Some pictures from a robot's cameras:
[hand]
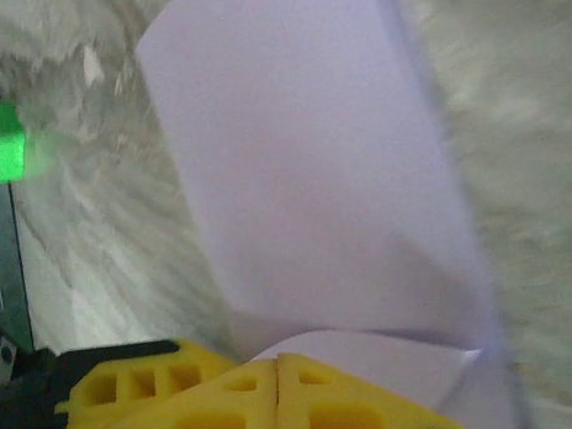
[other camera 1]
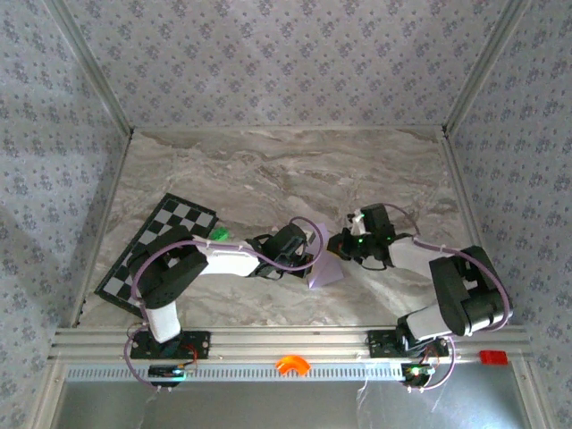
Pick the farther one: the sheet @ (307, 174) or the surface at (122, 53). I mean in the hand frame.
The surface at (122, 53)

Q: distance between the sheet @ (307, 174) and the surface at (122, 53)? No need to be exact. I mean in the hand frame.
About 11 cm

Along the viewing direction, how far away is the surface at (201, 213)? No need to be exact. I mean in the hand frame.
About 17 cm

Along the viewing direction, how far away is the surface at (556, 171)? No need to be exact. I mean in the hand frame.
About 8 cm

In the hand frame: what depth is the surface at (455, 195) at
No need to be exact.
About 9 cm

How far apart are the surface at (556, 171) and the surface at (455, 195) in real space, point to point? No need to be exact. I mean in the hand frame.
About 2 cm

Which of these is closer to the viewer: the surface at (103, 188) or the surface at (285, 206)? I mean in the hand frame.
The surface at (285, 206)

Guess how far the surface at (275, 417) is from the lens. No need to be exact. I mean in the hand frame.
About 7 cm

